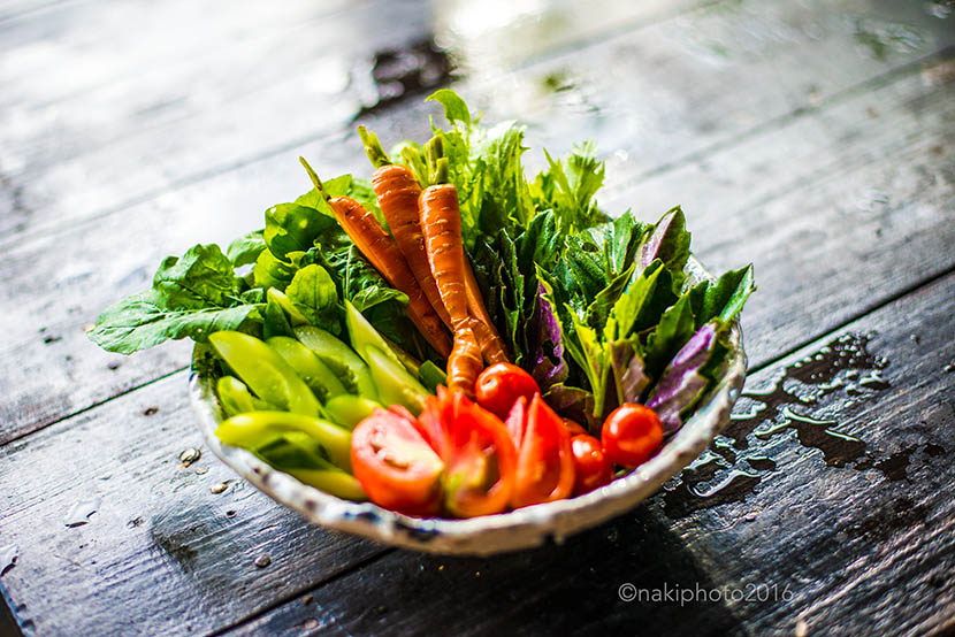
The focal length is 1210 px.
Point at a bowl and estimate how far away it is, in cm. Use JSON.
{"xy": [488, 524], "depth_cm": 49.1}
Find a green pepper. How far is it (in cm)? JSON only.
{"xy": [283, 424], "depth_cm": 53.7}
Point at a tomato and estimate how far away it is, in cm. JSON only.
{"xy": [471, 454], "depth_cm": 52.4}
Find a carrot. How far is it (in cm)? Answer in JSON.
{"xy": [451, 275], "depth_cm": 63.2}
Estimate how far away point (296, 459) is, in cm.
53.4
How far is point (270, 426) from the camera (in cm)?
53.5
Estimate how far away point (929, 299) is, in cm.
73.2
